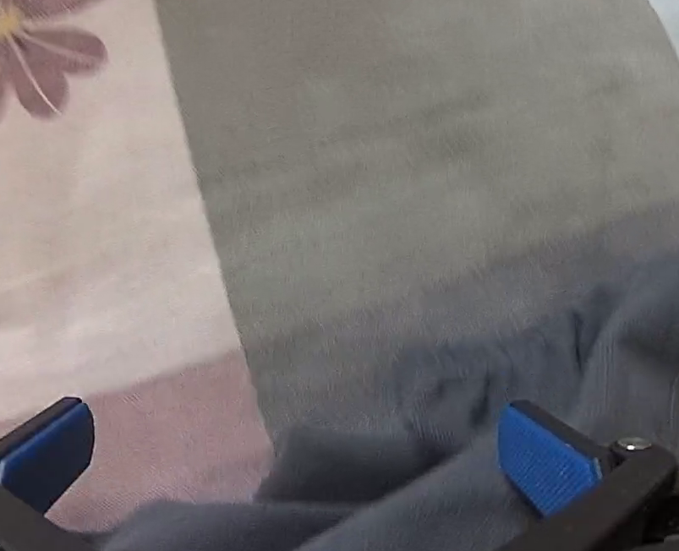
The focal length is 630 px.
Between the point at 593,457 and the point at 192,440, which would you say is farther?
the point at 192,440

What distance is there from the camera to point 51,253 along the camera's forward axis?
22.1 cm

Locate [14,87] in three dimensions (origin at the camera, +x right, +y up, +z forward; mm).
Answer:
(-133, 77, 227)

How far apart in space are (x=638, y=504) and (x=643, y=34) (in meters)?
0.263

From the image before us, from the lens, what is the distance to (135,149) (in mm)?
230

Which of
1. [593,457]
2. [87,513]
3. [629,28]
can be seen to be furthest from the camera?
[629,28]

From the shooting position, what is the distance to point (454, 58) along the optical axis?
25.1 cm

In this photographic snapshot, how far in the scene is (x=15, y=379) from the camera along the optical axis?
0.700 feet

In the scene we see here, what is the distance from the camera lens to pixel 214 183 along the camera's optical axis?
23.2 cm

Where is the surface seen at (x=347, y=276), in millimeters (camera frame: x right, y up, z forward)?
(3, 0, 233)

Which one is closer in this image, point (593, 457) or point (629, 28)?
point (593, 457)

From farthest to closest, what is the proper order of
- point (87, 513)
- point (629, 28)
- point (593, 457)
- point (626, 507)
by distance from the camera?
point (629, 28)
point (87, 513)
point (593, 457)
point (626, 507)

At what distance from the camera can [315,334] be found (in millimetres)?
229

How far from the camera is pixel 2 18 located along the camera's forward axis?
22.9cm

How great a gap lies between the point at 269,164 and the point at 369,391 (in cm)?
9.3

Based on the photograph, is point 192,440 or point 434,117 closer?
point 192,440

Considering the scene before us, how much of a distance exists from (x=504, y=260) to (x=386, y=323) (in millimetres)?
53

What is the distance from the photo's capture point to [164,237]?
0.747 feet

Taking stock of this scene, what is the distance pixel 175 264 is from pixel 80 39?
4.13 inches

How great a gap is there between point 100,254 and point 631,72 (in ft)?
0.808

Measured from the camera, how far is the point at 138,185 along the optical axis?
0.229 m

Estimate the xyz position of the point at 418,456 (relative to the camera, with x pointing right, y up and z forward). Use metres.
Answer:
(0.028, -0.064, 0.215)

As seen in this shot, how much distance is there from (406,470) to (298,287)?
0.252 ft
